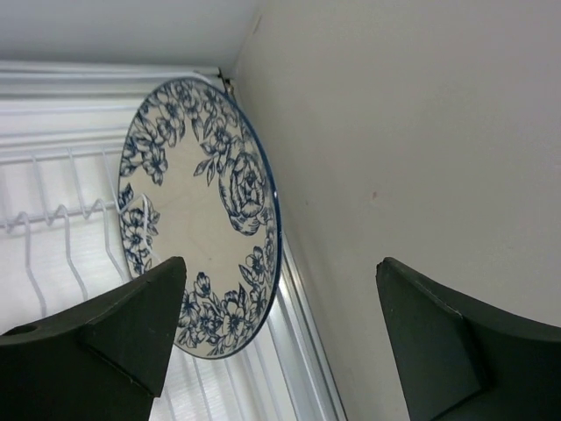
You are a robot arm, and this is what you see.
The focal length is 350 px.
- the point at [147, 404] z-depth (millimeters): 108
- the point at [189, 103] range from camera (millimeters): 253
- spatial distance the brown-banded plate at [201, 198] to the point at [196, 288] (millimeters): can't see any brown-banded plate
